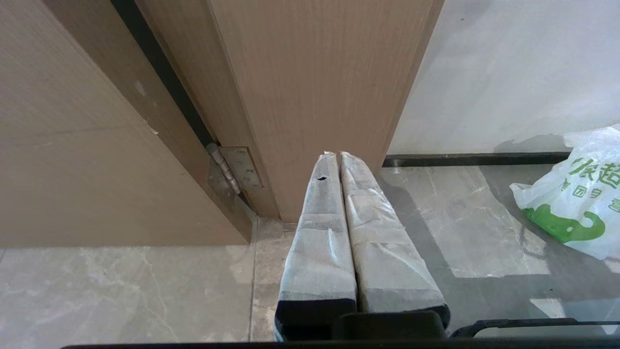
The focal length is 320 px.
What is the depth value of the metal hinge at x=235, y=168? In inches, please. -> The metal hinge at x=235, y=168 sits about 21.5 inches away.
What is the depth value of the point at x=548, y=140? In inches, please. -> The point at x=548, y=140 sits about 29.6 inches away.
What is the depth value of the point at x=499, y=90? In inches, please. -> The point at x=499, y=90 sits about 23.1 inches away.
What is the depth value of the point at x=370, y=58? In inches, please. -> The point at x=370, y=58 sits about 11.9 inches away.
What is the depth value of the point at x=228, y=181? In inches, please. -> The point at x=228, y=181 sits about 22.1 inches away.
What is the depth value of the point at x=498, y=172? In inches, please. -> The point at x=498, y=172 sits about 32.5 inches away.
